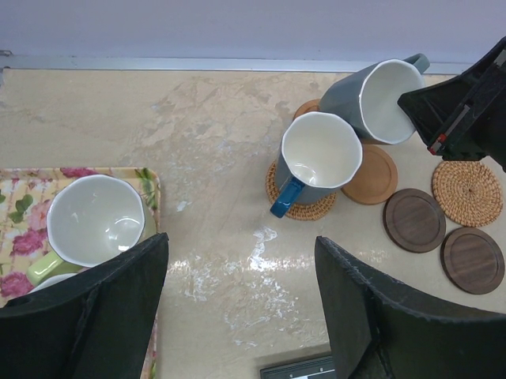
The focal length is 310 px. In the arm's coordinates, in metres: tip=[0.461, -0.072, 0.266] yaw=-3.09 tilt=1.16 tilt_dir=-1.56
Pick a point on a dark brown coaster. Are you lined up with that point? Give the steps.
Dark brown coaster: pixel (471, 256)
Going straight down, the gripper lands at: (233, 274)
Gap right in the picture ≈ 0.324 m
Gap up in the picture ≈ 0.022 m
Picture right, in the arm's axes = (cos(yaw), sin(yaw)) = (cos(-3.09), sin(-3.09)) = (-0.999, -0.052)
Picture up, in the arm's axes = (-sin(yaw), cos(yaw)) = (0.052, -0.999)
Move = gap right · picture right + gap up · picture up = 0.324 · (-0.999, -0.052) + 0.022 · (0.052, -0.999) = (-0.323, -0.039) m
Goal = tip + move = (0.461, -0.072) + (-0.323, -0.039) = (0.138, -0.111) m
Distance to move = √((-0.323)² + (-0.039)²) = 0.325 m
Lined up (within 0.02 m)? 0.325 ≥ 0.02, so no
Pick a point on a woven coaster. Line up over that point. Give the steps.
Woven coaster: pixel (466, 187)
Going straight down, the gripper lands at: (233, 274)
Gap right in the picture ≈ 0.337 m
Gap up in the picture ≈ 0.121 m
Picture right, in the arm's axes = (cos(yaw), sin(yaw)) = (cos(-3.09), sin(-3.09)) = (-0.999, -0.052)
Picture up, in the arm's axes = (-sin(yaw), cos(yaw)) = (0.052, -0.999)
Move = gap right · picture right + gap up · picture up = 0.337 · (-0.999, -0.052) + 0.121 · (0.052, -0.999) = (-0.330, -0.138) m
Goal = tip + move = (0.461, -0.072) + (-0.330, -0.138) = (0.131, -0.210) m
Distance to move = √((-0.330)² + (-0.138)²) = 0.358 m
Lined up before the move (within 0.02 m)? 0.358 ≥ 0.02, so no
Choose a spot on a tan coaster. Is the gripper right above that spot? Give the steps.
Tan coaster: pixel (373, 185)
Going straight down, the gripper lands at: (233, 274)
Gap right in the picture ≈ 0.192 m
Gap up in the picture ≈ 0.119 m
Picture right, in the arm's axes = (cos(yaw), sin(yaw)) = (cos(-3.09), sin(-3.09)) = (-0.999, -0.052)
Picture up, in the arm's axes = (-sin(yaw), cos(yaw)) = (0.052, -0.999)
Move = gap right · picture right + gap up · picture up = 0.192 · (-0.999, -0.052) + 0.119 · (0.052, -0.999) = (-0.186, -0.129) m
Goal = tip + move = (0.461, -0.072) + (-0.186, -0.129) = (0.275, -0.201) m
Distance to move = √((-0.186)² + (-0.129)²) = 0.226 m
Lined up (within 0.02 m)? 0.226 ≥ 0.02, so no
